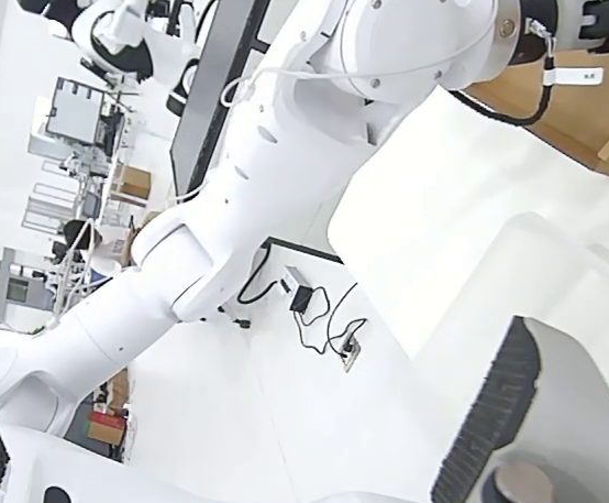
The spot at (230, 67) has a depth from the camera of 97.0 centimetres.
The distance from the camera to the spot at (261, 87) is 41.0 centimetres.
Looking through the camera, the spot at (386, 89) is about 37.3 centimetres away.
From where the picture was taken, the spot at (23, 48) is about 438.5 centimetres away.
